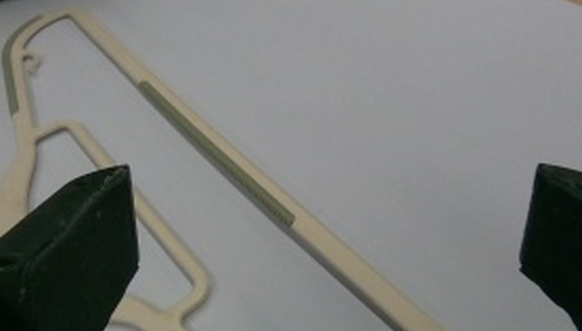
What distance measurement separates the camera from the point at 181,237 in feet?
0.74

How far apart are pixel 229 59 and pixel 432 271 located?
0.651 ft

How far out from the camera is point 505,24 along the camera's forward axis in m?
0.35

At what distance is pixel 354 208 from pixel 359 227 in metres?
0.01

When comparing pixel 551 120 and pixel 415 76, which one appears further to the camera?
pixel 415 76

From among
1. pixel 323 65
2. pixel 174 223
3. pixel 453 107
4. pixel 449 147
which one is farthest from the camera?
pixel 323 65

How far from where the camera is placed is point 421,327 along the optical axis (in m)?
0.19

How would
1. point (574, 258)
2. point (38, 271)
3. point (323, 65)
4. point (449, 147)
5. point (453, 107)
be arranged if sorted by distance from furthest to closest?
point (323, 65) → point (453, 107) → point (449, 147) → point (574, 258) → point (38, 271)

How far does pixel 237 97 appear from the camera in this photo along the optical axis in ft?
0.97

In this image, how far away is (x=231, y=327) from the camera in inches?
7.65

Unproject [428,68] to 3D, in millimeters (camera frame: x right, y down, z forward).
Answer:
(95, -68, 316)

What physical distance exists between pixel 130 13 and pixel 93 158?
0.16 m

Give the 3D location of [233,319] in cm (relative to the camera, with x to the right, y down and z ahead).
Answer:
(-2.5, 6.6, 19.7)

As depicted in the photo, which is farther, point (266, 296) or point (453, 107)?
point (453, 107)

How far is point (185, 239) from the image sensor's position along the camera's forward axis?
223 mm

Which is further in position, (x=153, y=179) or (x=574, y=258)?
(x=153, y=179)

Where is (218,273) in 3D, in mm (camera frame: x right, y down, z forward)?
(-33, 50, 211)

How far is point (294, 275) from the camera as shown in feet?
0.69

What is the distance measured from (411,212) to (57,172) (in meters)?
0.19

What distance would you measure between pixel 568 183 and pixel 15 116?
298mm

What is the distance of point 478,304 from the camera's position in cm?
20.1

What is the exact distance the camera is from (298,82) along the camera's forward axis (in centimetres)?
30.5

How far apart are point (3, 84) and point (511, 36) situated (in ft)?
1.20
